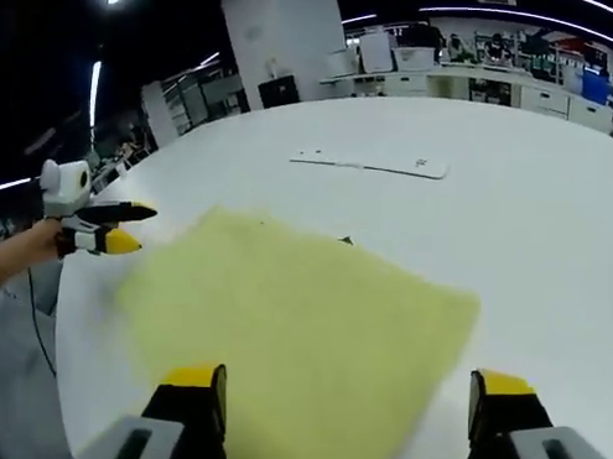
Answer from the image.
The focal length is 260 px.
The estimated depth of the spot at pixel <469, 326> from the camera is 6 inches.
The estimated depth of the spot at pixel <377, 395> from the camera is 5 inches.
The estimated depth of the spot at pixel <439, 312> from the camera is 6 inches.
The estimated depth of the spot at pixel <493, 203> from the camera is 10 inches.
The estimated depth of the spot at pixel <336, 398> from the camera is 5 inches.
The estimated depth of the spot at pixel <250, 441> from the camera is 5 inches.
